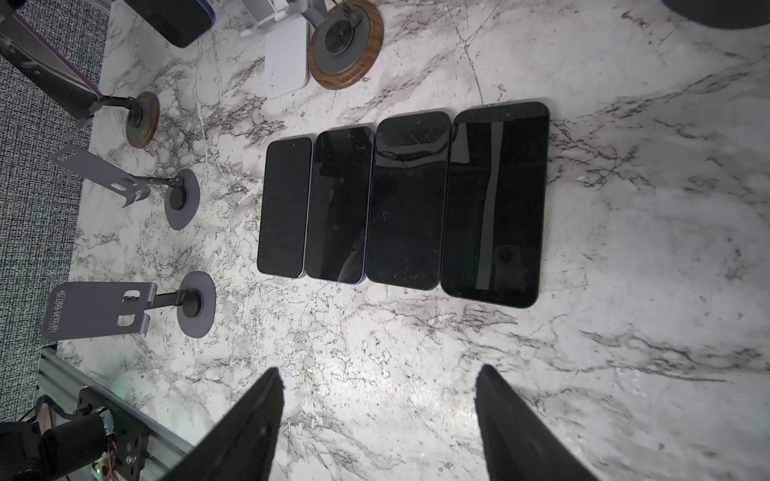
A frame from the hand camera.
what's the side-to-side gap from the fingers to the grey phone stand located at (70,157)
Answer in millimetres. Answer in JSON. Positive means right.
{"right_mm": -338}
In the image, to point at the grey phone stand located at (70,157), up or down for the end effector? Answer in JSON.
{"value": "up"}
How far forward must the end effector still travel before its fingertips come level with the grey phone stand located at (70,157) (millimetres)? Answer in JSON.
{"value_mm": 247}
